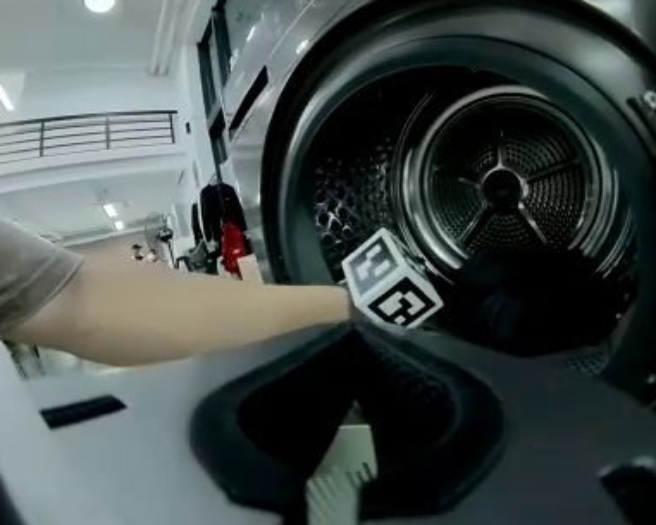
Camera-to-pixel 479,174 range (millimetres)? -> 534 mm
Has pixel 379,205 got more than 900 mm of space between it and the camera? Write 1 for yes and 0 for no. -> 0
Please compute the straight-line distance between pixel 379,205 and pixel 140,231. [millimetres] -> 5791 mm
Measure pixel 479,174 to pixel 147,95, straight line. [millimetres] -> 6154 mm
